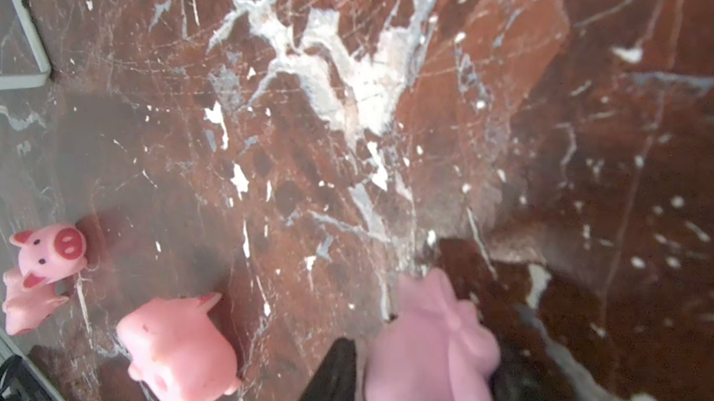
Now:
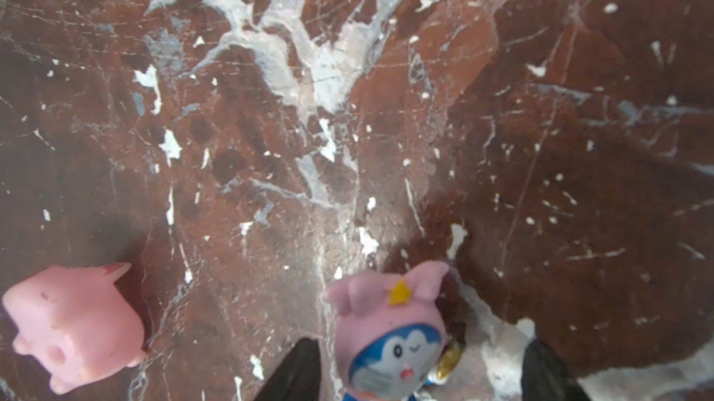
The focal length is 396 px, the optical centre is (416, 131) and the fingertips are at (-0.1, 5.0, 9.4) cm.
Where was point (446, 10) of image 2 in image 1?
out of view
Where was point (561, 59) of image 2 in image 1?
[664, 34]
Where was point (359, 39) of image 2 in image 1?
[398, 47]
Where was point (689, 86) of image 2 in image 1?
out of view
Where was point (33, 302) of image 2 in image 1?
[137, 334]
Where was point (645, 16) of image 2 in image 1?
out of view
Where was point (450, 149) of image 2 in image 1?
[517, 170]
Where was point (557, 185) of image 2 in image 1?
[676, 213]
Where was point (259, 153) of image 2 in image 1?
[314, 183]
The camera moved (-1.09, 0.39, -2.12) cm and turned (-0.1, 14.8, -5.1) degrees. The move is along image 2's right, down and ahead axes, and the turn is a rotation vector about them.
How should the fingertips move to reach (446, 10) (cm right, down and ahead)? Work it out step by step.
Same point in image 1: out of view, so can't triangulate
Depth ≈ 10.6 cm
Right of the camera ≈ 0.8 cm
Down from the camera ≈ -3.0 cm
From the fingertips = (right, down, depth) − fingertips = (0.8, -3.0, 10.6) − (-0.1, 5.0, 9.4) = (0.9, -8.0, 1.2) cm
Is that point where the fingertips would close? no
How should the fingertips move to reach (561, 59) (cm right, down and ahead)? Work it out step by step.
Same point in image 1: (664, 34)
Lens distortion: small
Without the rotation = (664, 34) rotated by (0.1, -14.8, 5.1) degrees = (546, 60)
Disparity in x = 546 − 561 = -15 px
Pixels from centre = 546 − 416 = 130 px
Depth = (focal length × move right − pixels from centre × move ahead) ÷ disparity = (396 × (-1.09) − 130 × (-2.12)) ÷ (-15) = (-431.64 − (-275.6)) ÷ (-15) = -156.04 ÷ (-15) = 10.4 cm
Right of the camera = (x − centre x) × depth ÷ focal length = (561 − 416) × 10.4 ÷ 396 = 3.8 cm
Down from the camera = (y − centre y) × depth ÷ focal length = (59 − 131) × 10.4 ÷ 396 = -1.9 cm
From the fingertips = (right, down, depth) − fingertips = (3.8, -1.9, 10.4) − (-0.1, 5.0, 9.4) = (3.9, -6.9, 1.0) cm
Is that point where the fingertips would close? no
